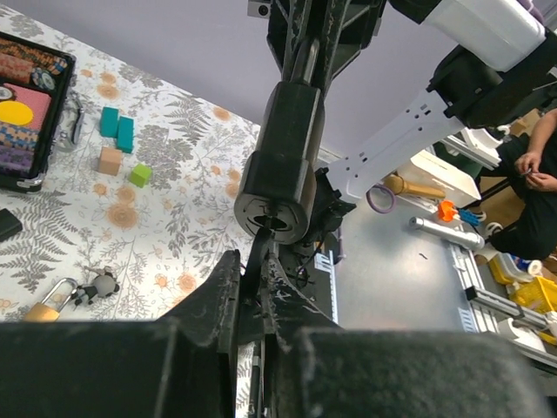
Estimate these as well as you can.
Tell me by how much the point at x=403, y=300 is farther from the camera than the point at x=347, y=38.
Looks like 55.4 cm.
Between the point at x=271, y=61 and the point at x=506, y=164, which is at greater depth?
The point at x=506, y=164 is farther.
Let me know whether the point at x=382, y=118 is farther from the camera than 50 cm.
Yes.
From the camera, how far is the point at x=378, y=73?
Approximately 81.4 cm.
What's the 3D distance the point at x=378, y=73 to the point at x=382, y=118?
Estimated: 11.9 cm.
How far back from the lens is the point at x=549, y=269?
Somewhere near 295.4 cm.
What's the straight distance from the point at x=347, y=38 over to the point at x=271, y=61?
Roughly 62.7 cm.
